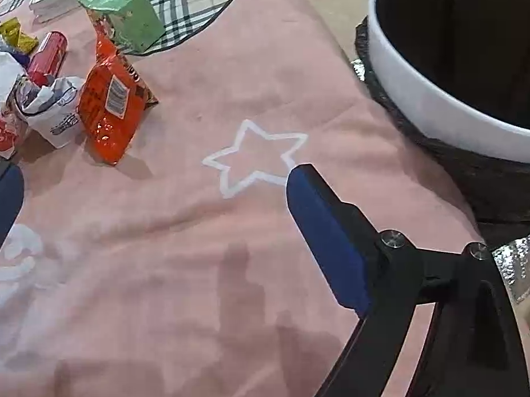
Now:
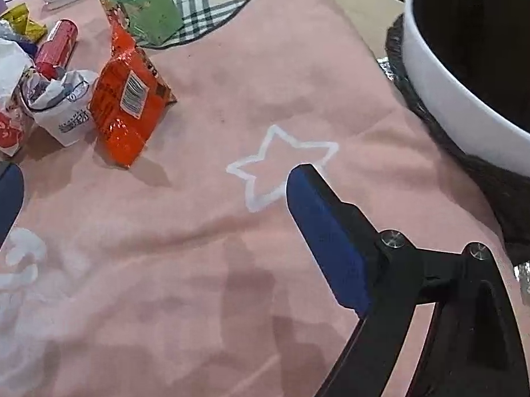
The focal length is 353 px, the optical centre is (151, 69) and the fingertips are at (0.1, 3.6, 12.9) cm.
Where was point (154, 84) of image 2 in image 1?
[134, 86]
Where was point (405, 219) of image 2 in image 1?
[371, 200]
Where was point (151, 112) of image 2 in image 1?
[133, 112]
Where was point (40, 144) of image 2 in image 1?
[35, 147]
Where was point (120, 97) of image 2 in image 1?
[105, 100]
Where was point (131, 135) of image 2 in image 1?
[116, 134]
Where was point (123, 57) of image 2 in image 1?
[106, 63]
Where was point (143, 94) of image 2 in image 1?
[125, 96]
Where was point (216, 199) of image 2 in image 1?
[194, 189]
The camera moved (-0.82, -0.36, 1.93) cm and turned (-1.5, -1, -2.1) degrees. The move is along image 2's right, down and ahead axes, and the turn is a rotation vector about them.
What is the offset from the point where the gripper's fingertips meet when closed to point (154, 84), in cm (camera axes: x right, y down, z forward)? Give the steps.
Match in image 1: (134, 86)
Lens distortion: small
Corrected for the turn = (134, 86) rotated by (1.5, 1, 2.1) degrees = (140, 76)
Shift in x = 140 - 154 = -14 px
Pixels from centre = 140 - 151 = -11 px
Depth = (focal length · move right - pixels from centre · move ahead) / shift = (353 · (-0.82) - (-11) · 1.93) / (-14) = (-289.46 - (-21.23)) / (-14) = -268.23 / (-14) = 19.2 cm
Right of the camera = (x - centre x) · depth / focal length = (154 - 151) · 19.2 / 353 = 0.2 cm
Down from the camera = (y - centre y) · depth / focal length = (84 - 69) · 19.2 / 353 = 0.8 cm
From the fingertips = (right, down, depth) - fingertips = (0.2, 0.8, 19.2) - (0.1, 3.6, 12.9) = (0.1, -2.8, 6.3) cm
If I closed now, would that point be between the fingertips? no
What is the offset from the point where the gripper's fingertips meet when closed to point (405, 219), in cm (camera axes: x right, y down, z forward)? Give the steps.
Match in image 1: (371, 200)
Lens distortion: too large to triangulate
Depth ≈ 11.5 cm
Right of the camera ≈ 11.2 cm
Down from the camera ≈ 6.6 cm
From the fingertips = (right, down, depth) - fingertips = (11.2, 6.6, 11.5) - (0.1, 3.6, 12.9) = (11.1, 3.0, -1.4) cm
If I closed now, would that point be between the fingertips? no
